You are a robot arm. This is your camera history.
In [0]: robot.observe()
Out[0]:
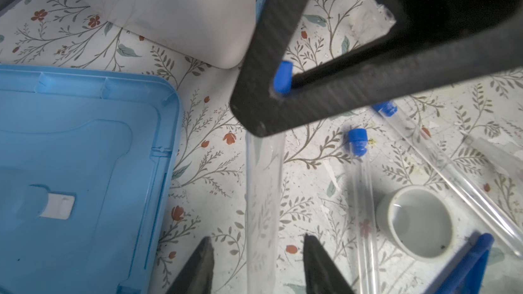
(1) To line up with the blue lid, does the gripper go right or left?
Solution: Right.
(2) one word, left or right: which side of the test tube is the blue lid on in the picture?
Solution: Left.
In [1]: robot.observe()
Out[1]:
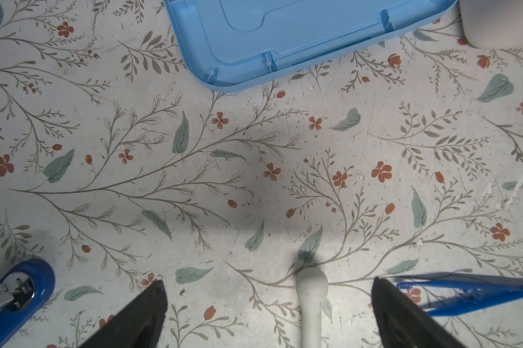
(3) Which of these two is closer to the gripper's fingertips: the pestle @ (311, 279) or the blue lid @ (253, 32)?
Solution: The pestle.
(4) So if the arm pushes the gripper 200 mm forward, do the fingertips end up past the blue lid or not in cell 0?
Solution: Yes.
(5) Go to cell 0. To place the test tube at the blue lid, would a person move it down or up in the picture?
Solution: Up.
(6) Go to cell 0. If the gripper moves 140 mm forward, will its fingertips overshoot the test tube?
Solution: Yes.
